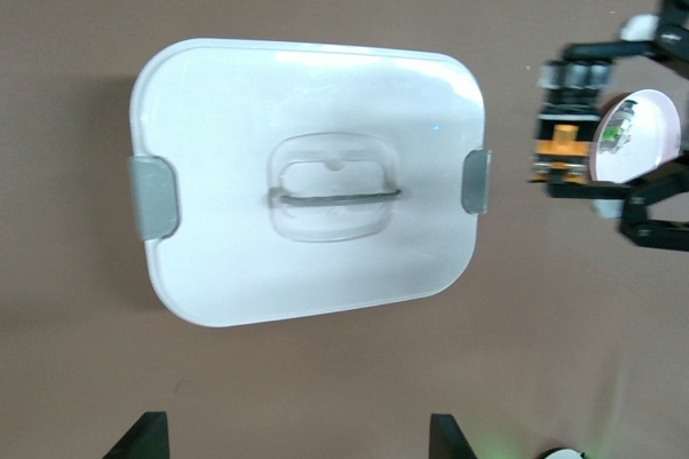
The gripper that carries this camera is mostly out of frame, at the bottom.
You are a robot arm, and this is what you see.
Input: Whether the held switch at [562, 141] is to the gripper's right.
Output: yep
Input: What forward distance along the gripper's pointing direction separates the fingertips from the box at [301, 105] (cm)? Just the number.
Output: 22.5
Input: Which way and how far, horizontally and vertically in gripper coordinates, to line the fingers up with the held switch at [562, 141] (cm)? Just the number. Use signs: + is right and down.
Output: 16.1, -13.4
